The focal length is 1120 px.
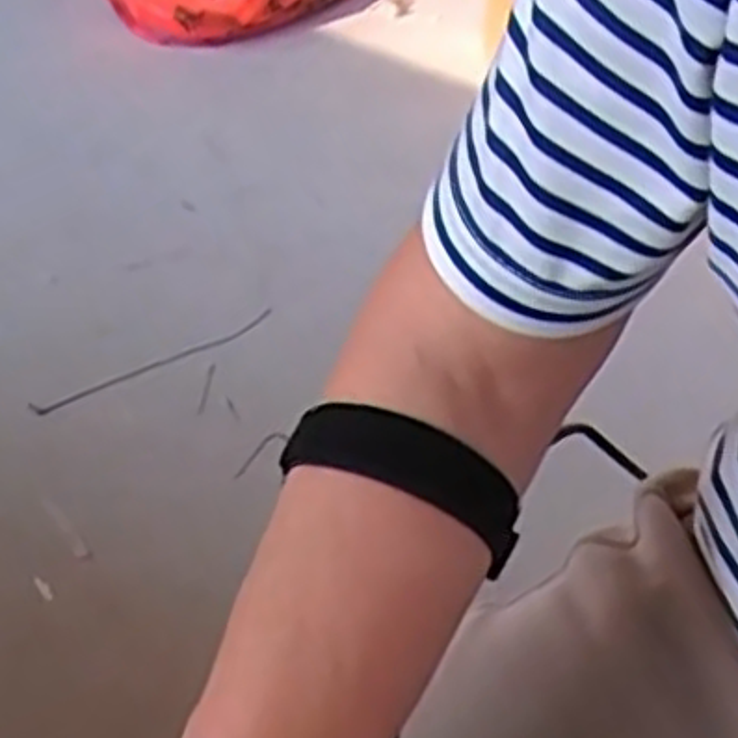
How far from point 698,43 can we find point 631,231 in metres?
0.057

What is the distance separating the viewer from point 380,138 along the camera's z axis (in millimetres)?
1402

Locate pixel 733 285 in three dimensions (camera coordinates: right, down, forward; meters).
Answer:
(0.087, -0.020, 0.270)

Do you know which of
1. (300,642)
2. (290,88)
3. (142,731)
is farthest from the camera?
(290,88)

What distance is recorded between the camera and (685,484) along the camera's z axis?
19.26 inches

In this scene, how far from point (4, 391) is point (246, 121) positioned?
49.7 cm

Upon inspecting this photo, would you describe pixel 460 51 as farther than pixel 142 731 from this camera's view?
Yes

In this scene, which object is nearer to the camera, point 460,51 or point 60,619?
point 60,619

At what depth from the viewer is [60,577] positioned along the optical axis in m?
1.019

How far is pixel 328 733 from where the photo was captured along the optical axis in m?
0.296

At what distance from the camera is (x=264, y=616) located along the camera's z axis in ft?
1.034

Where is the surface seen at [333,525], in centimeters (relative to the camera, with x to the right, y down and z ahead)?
(-1.0, 4.3, 31.2)

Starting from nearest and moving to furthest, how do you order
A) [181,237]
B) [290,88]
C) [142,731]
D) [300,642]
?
[300,642] < [142,731] < [181,237] < [290,88]

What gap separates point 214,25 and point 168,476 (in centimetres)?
70.3

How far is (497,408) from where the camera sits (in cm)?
33.2

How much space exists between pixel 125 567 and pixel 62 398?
8.73 inches

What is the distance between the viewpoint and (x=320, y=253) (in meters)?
1.295

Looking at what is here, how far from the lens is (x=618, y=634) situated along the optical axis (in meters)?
0.414

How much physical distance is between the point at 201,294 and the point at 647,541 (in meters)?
0.949

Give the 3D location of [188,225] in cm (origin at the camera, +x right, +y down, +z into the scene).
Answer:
(-21.7, -17.2, 133.3)

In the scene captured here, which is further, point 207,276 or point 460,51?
point 460,51

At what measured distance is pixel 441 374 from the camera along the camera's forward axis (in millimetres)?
327

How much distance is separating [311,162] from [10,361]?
43.9 centimetres
